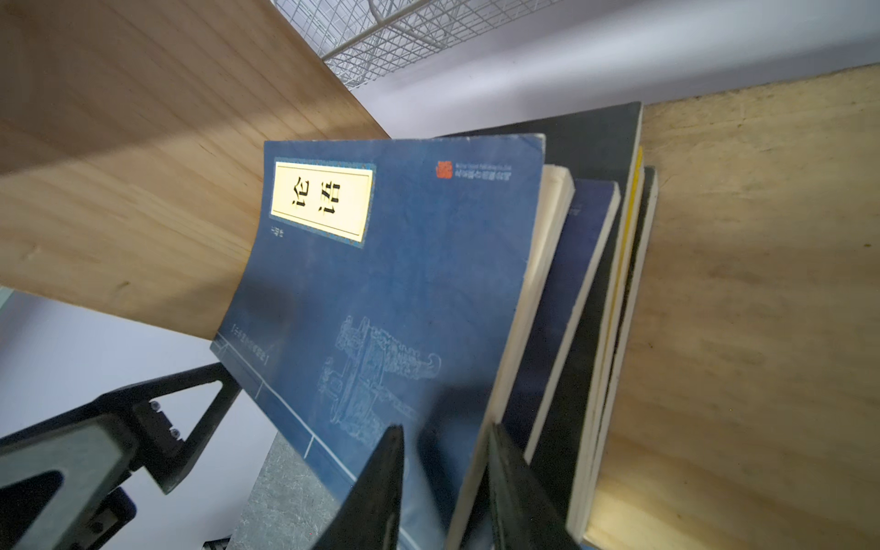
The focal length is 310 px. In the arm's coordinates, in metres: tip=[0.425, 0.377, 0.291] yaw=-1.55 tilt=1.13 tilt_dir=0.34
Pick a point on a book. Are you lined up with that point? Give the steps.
Book: pixel (377, 325)
Spot straight below the gripper: (441, 441)
Gap right in the image ≈ -0.022 m
Gap up in the image ≈ 0.036 m
Image right, in the arm's axes = (cos(yaw), sin(yaw)) = (cos(-1.55), sin(-1.55)) = (0.021, -1.000)
Image up, in the arm's axes = (-sin(yaw), cos(yaw)) = (1.000, 0.021)
Move = gap right * image right + gap up * image up = -0.022 * (0.021, -1.000) + 0.036 * (1.000, 0.021) = (0.036, 0.023) m
Target = tip + move = (0.425, 0.377) + (0.036, 0.023) = (0.461, 0.400) m
Distance to move = sqrt(0.036^2 + 0.023^2) = 0.043 m
Lined up (within 0.02 m)? 0.043 >= 0.02, so no
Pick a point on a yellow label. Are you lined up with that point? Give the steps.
Yellow label: pixel (319, 195)
Spot straight below the gripper: (441, 441)
Gap right in the image ≈ -0.059 m
Gap up in the image ≈ 0.106 m
Image right, in the arm's axes = (cos(yaw), sin(yaw)) = (cos(-1.55), sin(-1.55)) = (0.021, -1.000)
Image up, in the arm's axes = (-sin(yaw), cos(yaw)) = (1.000, 0.021)
Move = gap right * image right + gap up * image up = -0.059 * (0.021, -1.000) + 0.106 * (1.000, 0.021) = (0.105, 0.061) m
Target = tip + move = (0.425, 0.377) + (0.105, 0.061) = (0.530, 0.438) m
Distance to move = sqrt(0.105^2 + 0.061^2) = 0.121 m
Lined up (within 0.02 m)? 0.121 >= 0.02, so no
